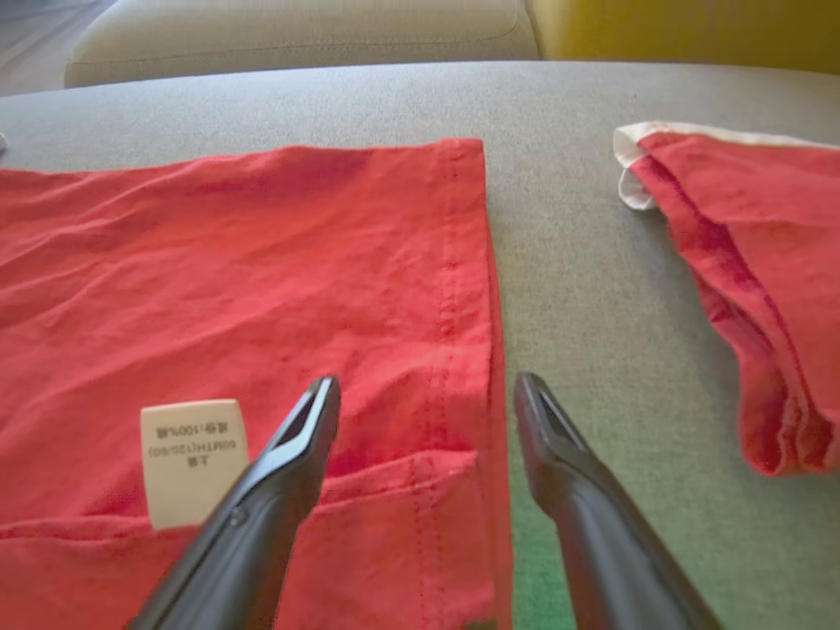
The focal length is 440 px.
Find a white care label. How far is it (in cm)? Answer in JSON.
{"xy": [194, 438], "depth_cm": 10.9}
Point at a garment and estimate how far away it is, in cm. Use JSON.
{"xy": [824, 234], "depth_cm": 12.6}
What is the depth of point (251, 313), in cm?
15.5
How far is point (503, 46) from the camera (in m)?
0.483
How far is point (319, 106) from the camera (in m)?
0.266
